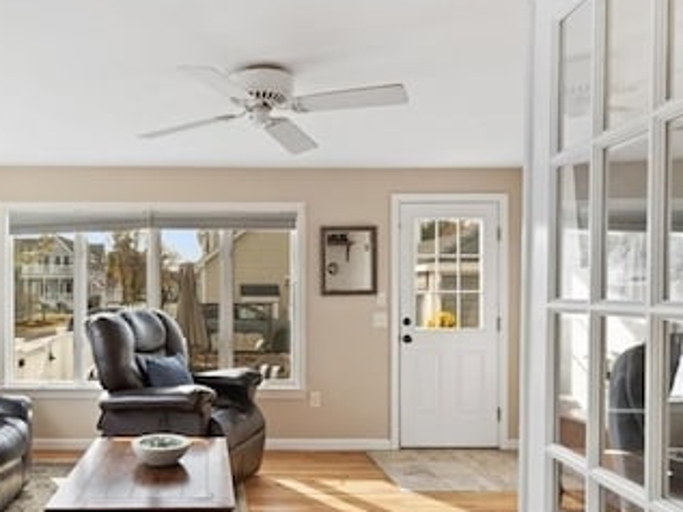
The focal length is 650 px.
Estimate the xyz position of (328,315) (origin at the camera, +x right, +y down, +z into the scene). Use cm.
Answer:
(-14, 50, 547)

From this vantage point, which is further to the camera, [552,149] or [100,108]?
[100,108]

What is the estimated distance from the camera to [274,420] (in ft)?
17.4

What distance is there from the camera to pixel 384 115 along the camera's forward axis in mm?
4014

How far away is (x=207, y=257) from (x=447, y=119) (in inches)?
87.6

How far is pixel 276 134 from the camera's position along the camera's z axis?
3.28 meters

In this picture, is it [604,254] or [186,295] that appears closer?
[604,254]

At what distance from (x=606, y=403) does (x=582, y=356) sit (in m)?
0.13

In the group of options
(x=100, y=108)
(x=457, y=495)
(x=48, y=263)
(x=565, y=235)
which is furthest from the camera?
(x=48, y=263)

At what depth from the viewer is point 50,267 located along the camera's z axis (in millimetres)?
5071

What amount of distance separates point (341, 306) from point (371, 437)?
111 centimetres

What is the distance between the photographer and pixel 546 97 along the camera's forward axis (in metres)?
1.64

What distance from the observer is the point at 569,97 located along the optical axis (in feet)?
5.13

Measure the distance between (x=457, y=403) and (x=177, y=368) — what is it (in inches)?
96.8

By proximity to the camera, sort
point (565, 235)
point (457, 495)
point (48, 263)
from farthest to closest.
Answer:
point (48, 263) > point (457, 495) > point (565, 235)

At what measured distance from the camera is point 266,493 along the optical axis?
13.4 feet

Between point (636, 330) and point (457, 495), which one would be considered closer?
point (636, 330)

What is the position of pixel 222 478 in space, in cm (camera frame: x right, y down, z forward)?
(-51, 95, 269)

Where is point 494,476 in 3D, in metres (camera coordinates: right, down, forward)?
(1.03, 1.56, 4.79)

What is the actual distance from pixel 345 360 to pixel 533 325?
3910 millimetres

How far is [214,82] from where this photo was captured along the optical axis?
2.74 metres

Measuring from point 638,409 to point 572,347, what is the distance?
10.4 inches

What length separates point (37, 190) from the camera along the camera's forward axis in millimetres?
5000
